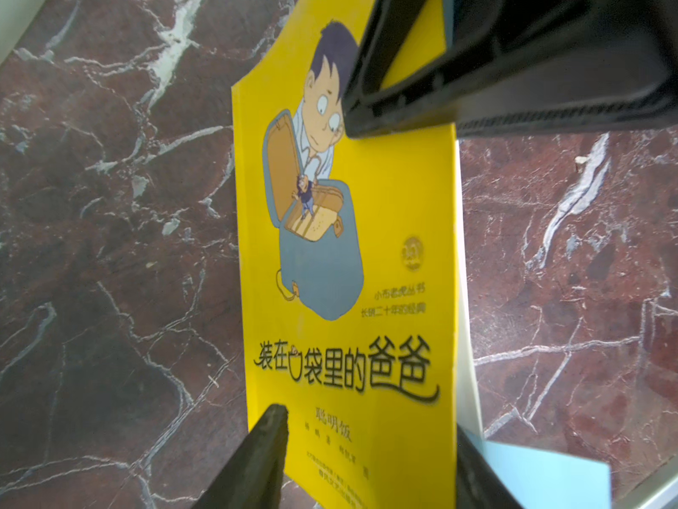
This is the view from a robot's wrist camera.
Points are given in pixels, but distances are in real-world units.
How distant is the point at <112, 308> from the point at <616, 315>? Roughly is fine.
Looks like 342 mm.
Depth to the point at <616, 315>, please. Roughly is fine.
The depth is 192 mm.
The point at <196, 31> is how far from the camera? Roughly is fine.
Around 195 mm.
Is the point at <378, 316> at a shallower depth than the point at <112, 308>? Return a boolean.
true
Please compare the point at <282, 295> and the point at <59, 220> and say which is nearer to the camera.
Looks like the point at <282, 295>.
Work out how far the point at <540, 255> is from the camera's viewpoint. Roughly is fine.
The point at <540, 255> sits about 192 mm away.
How far from the point at <282, 295> is the point at <378, 316>? Roughly is fine.
Close to 69 mm.
